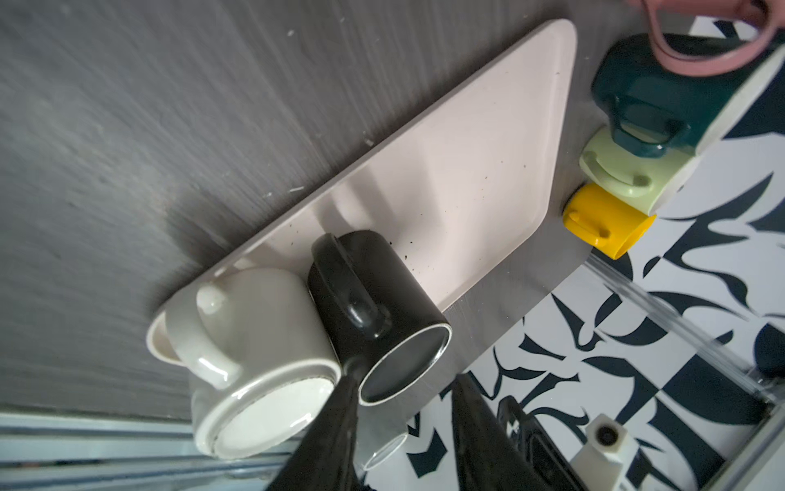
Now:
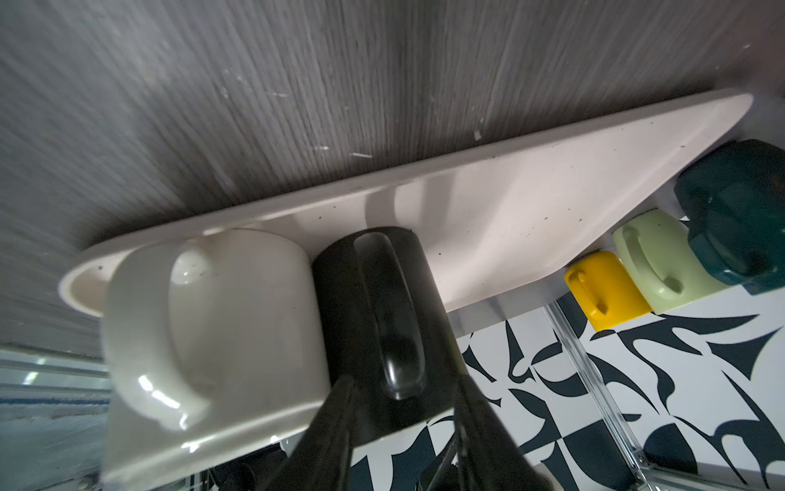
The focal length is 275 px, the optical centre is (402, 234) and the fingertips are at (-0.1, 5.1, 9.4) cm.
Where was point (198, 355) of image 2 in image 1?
[230, 346]
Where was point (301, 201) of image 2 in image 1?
[265, 232]
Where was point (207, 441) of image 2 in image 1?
[247, 389]
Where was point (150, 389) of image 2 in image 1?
[205, 363]
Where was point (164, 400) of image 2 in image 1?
[215, 370]
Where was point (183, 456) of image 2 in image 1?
[235, 403]
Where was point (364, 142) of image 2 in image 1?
[291, 180]
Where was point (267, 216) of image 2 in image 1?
[247, 250]
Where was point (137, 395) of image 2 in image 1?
[199, 368]
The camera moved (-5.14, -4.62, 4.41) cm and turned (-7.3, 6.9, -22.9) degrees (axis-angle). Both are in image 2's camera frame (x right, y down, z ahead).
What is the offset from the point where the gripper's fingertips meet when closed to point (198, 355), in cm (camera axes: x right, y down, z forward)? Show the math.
In image 1: (230, 346)
Lens distortion: small
Corrected for the turn = (230, 346) rotated by (7.3, -6.9, 22.9) degrees = (160, 230)
Disparity in y = 230 − 355 = -125 px
Pixels from centre = 230 − 234 = -4 px
Depth = (focal length × move down − pixels from centre × move ahead) ÷ disparity = (275 × (-4.62) − (-4) × 4.41) ÷ (-125) = (-1270.5 − (-17.64)) ÷ (-125) = -1252.86 ÷ (-125) = 10.0 cm
Right of the camera ≈ -7.5 cm
Down from the camera ≈ 4.1 cm
From the fingertips = (right, down, depth) − fingertips = (-7.5, 4.1, 10.0) − (-0.1, 5.1, 9.4) = (-7.4, -1.0, 0.6) cm
Between the fingers? no
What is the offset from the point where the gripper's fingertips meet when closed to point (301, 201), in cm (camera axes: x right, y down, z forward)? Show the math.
In image 1: (265, 232)
Lens distortion: small
Corrected for the turn = (265, 232) rotated by (7.3, -6.9, 22.9) degrees = (238, 131)
Disparity in y = 131 − 201 = -70 px
Pixels from centre = 131 − 234 = -103 px
Depth = (focal length × move down − pixels from centre × move ahead) ÷ disparity = (275 × (-4.62) − (-103) × 4.41) ÷ (-70) = (-1270.5 − (-454.23)) ÷ (-70) = -816.27 ÷ (-70) = 11.7 cm
Right of the camera = (x − centre x) × depth ÷ focal length = (301 − 402) × 11.7 ÷ 275 = -4.3 cm
Down from the camera = (y − centre y) × depth ÷ focal length = (201 − 234) × 11.7 ÷ 275 = -1.4 cm
From the fingertips = (right, down, depth) − fingertips = (-4.3, -1.4, 11.7) − (-0.1, 5.1, 9.4) = (-4.2, -6.5, 2.3) cm
Between the fingers? no
